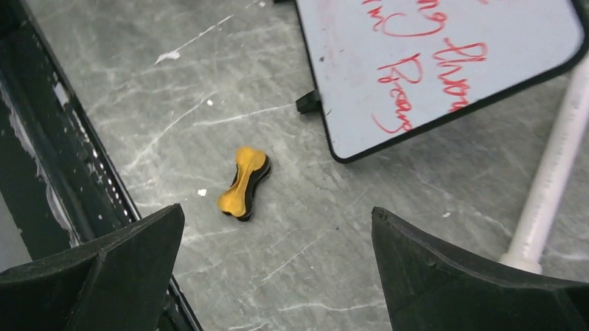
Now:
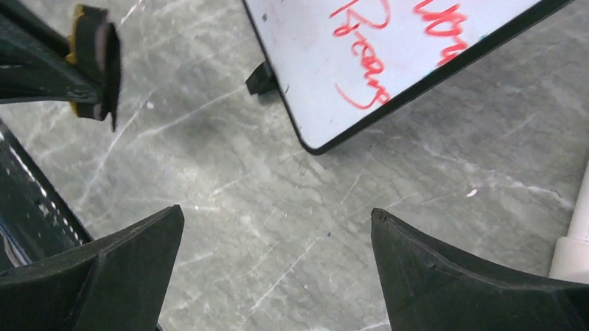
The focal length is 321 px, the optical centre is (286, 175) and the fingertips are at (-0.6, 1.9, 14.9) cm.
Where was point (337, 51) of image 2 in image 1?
[378, 92]
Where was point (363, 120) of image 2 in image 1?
[389, 141]
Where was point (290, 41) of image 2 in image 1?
[341, 79]
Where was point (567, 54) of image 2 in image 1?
[517, 131]
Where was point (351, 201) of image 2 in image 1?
[358, 206]
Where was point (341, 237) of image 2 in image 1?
[346, 231]
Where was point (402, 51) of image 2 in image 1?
[426, 99]
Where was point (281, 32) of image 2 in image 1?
[334, 72]
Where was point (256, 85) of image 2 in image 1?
[305, 105]
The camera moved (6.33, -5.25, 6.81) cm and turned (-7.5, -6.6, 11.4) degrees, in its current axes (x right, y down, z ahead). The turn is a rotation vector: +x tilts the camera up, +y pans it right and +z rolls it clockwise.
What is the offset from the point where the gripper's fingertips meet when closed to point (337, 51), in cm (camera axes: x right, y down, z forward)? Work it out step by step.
Match in image 1: (378, 92)
Lens distortion: small
Corrected for the turn = (378, 92) rotated by (7.5, 6.6, -11.4) degrees = (400, 19)
Shift in x = 400 - 337 = 63 px
Pixels from centre = 400 - 286 = 114 px
Depth = (focal length * move right - pixels from centre * move ahead) / shift = (321 * 6.33 - 114 * 6.81) / 63 = (2031.93 - 776.34) / 63 = 1255.59 / 63 = 19.9 cm
Right of the camera = (x - centre x) * depth / focal length = (337 - 286) * 19.9 / 321 = 3.2 cm
Down from the camera = (y - centre y) * depth / focal length = (51 - 175) * 19.9 / 321 = -7.7 cm
From the fingertips = (right, down, depth) - fingertips = (3.2, -7.7, 19.9) - (-0.6, 1.9, 14.9) = (3.8, -9.6, 5.0) cm
If I closed now, would that point be between the fingertips? no
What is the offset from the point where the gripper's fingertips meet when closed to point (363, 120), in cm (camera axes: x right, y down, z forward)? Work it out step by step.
Match in image 1: (389, 141)
Lens distortion: small
Corrected for the turn = (389, 141) rotated by (7.5, 6.6, -11.4) degrees = (421, 70)
Shift in x = 421 - 363 = 58 px
Pixels from centre = 421 - 286 = 135 px
Depth = (focal length * move right - pixels from centre * move ahead) / shift = (321 * 6.33 - 135 * 6.81) / 58 = (2031.93 - 919.35) / 58 = 1112.58 / 58 = 19.2 cm
Right of the camera = (x - centre x) * depth / focal length = (363 - 286) * 19.2 / 321 = 4.6 cm
Down from the camera = (y - centre y) * depth / focal length = (120 - 175) * 19.2 / 321 = -3.3 cm
From the fingertips = (right, down, depth) - fingertips = (4.6, -3.3, 19.2) - (-0.6, 1.9, 14.9) = (5.2, -5.2, 4.3) cm
If I closed now, would that point be between the fingertips? no
